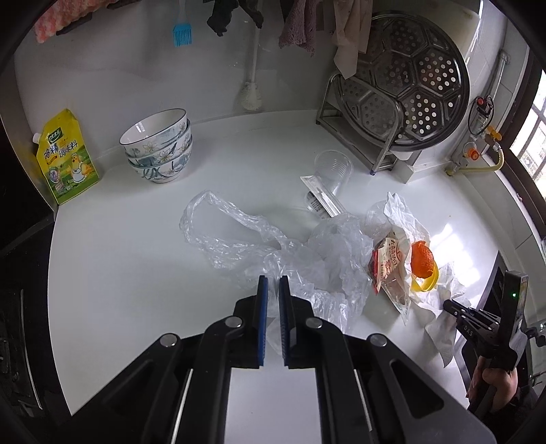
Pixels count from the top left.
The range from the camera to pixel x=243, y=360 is 6.6 cm.
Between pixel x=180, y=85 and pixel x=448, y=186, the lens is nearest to pixel x=180, y=85.
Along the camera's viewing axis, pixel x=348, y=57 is 28.4 cm out.
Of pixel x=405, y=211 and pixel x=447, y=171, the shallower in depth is pixel x=405, y=211.
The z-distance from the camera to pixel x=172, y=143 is 25.5 cm.
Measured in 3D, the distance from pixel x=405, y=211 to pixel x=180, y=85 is 44.9 cm.
